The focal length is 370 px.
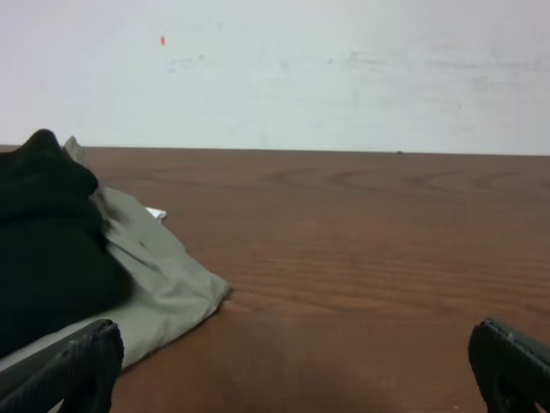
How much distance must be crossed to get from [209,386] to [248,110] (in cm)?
43.8

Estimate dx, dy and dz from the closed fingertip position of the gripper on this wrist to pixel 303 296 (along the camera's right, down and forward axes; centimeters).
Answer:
(2.1, 4.7, 24.0)

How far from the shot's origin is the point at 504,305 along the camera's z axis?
1.037 feet

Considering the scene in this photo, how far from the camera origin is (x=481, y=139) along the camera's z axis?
582 mm

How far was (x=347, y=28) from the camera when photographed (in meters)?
0.521

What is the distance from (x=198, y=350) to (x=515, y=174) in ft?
1.655

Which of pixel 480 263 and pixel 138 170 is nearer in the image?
pixel 480 263

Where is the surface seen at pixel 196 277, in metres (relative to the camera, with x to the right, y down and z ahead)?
(-0.068, 0.062, 0.330)

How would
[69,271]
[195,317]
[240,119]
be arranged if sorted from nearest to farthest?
[69,271], [195,317], [240,119]

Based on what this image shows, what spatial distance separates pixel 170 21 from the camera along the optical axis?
549mm

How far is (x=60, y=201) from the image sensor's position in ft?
0.980

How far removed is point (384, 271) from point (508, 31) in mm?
406

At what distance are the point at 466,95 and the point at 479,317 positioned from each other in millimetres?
379

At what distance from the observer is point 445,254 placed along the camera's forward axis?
0.379m

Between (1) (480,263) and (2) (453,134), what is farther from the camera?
(2) (453,134)

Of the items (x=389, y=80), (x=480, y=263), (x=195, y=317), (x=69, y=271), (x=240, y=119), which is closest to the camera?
(x=69, y=271)

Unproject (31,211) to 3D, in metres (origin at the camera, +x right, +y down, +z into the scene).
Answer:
(-0.184, 0.004, 0.292)

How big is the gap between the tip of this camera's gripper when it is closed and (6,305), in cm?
22.6

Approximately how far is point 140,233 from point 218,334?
0.143 m

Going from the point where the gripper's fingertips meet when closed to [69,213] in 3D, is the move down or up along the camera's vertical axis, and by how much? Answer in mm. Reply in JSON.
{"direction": "up", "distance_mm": 28}

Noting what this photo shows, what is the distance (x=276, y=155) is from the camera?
605 millimetres

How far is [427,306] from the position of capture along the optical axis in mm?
318

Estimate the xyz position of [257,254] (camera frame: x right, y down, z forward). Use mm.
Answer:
(-18, 50, 390)

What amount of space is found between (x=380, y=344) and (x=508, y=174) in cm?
38.9

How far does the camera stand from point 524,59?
1.694 ft

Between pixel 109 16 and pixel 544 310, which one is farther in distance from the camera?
pixel 109 16

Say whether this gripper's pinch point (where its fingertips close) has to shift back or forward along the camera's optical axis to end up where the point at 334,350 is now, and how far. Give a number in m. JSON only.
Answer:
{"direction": "forward", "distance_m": 0.191}
